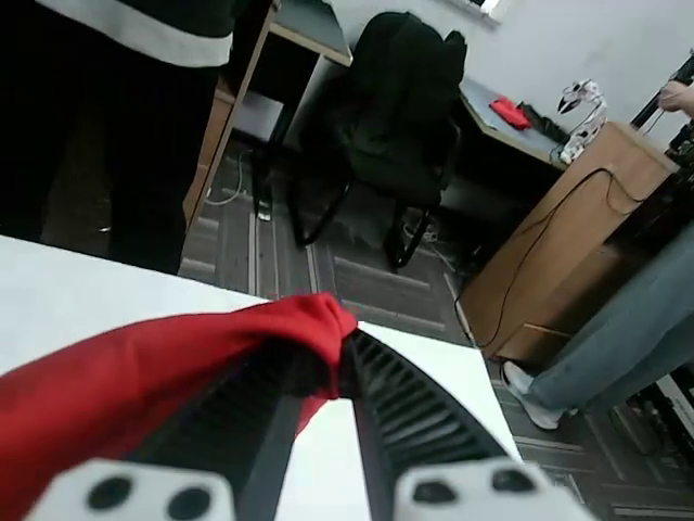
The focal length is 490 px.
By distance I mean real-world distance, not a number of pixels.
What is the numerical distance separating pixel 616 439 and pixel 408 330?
95.5 cm

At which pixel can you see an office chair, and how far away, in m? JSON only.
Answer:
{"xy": [395, 121], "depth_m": 1.896}

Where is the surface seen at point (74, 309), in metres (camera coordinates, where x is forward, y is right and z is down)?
(0.453, -0.262, 0.045)

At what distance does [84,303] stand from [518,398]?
166.1 cm

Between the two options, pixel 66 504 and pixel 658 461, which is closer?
pixel 66 504

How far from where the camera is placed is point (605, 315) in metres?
1.666

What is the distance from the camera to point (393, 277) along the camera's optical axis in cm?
195.6

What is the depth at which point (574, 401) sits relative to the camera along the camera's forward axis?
5.791ft

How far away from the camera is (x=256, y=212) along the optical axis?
185.1 centimetres

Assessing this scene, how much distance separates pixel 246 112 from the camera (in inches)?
82.82

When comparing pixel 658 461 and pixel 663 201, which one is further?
pixel 658 461

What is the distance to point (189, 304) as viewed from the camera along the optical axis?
0.519 metres

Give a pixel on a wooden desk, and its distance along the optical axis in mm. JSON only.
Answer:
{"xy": [565, 206], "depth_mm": 1798}

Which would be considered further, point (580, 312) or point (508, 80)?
point (508, 80)

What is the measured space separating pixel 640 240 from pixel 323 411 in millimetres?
1635

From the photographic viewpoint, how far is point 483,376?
64.9cm

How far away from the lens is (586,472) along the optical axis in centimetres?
169.6

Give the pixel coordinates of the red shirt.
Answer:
(142, 375)

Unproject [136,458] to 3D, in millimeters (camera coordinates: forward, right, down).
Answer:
(83, -38, 33)

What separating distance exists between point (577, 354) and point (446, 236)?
89.7 centimetres
